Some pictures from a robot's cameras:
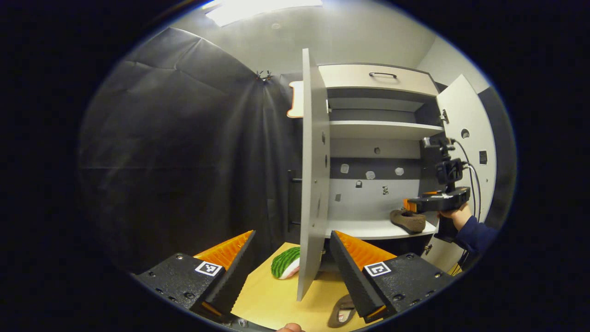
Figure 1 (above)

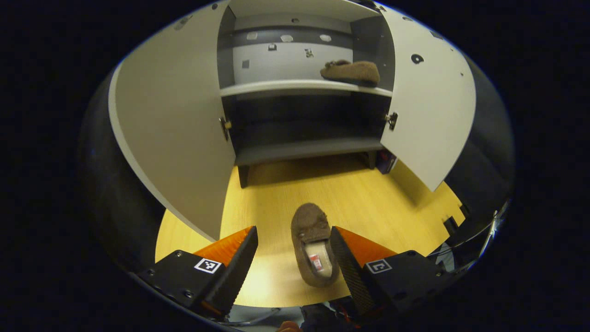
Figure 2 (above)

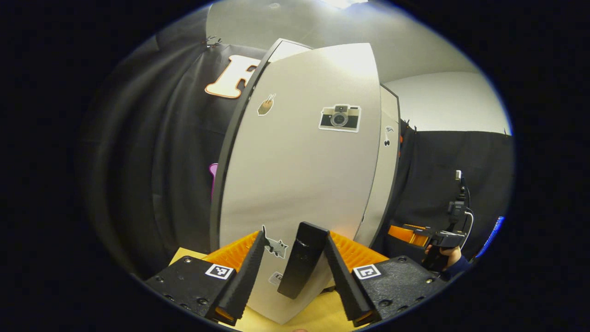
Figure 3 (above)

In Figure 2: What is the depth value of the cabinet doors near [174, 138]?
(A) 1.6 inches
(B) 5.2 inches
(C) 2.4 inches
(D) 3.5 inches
(B) 5.2 inches

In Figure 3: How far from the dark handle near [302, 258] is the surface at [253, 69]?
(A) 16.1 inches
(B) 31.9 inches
(B) 31.9 inches

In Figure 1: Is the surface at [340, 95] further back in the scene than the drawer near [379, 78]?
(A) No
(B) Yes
(B) Yes

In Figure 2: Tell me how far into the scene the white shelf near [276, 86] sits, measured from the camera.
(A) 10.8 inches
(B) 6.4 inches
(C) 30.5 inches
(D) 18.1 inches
(A) 10.8 inches

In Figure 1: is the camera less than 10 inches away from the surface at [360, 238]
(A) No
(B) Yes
(A) No

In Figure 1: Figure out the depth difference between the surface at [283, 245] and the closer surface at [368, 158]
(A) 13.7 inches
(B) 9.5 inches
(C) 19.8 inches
(B) 9.5 inches

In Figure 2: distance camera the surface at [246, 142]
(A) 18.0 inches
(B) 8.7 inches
(A) 18.0 inches

